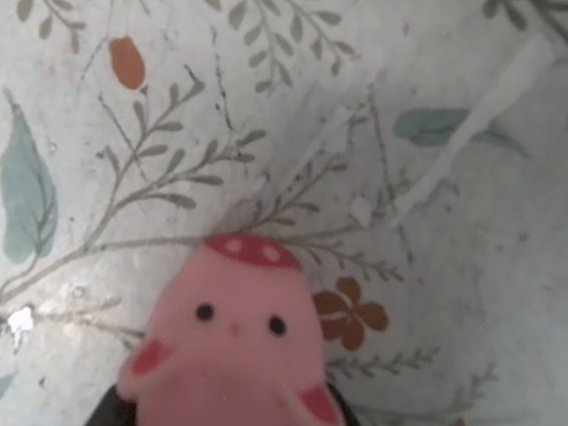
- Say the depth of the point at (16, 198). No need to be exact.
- 9 centimeters.
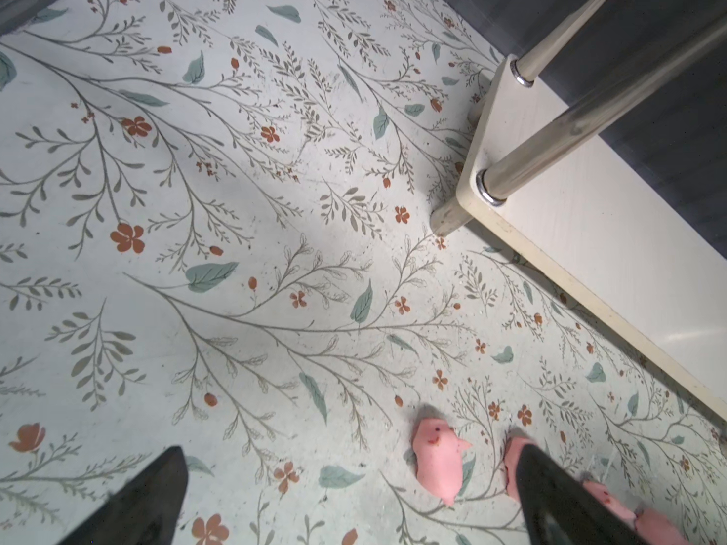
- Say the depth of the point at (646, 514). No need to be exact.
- 32 centimeters.
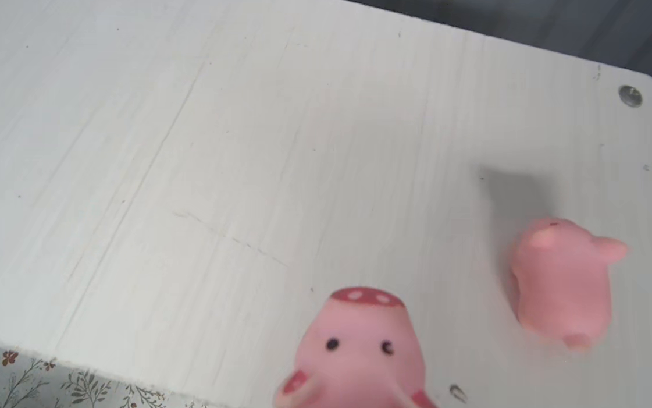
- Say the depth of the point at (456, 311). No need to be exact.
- 15 centimeters.
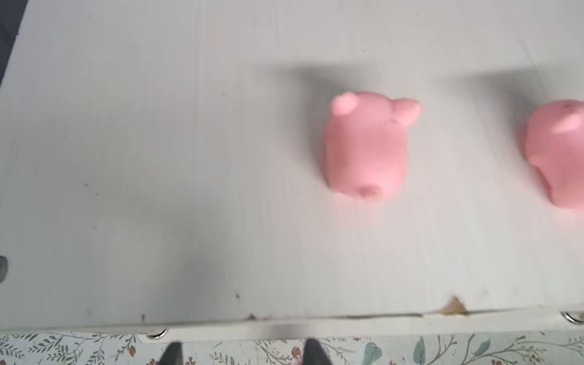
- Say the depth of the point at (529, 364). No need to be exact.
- 49 centimeters.
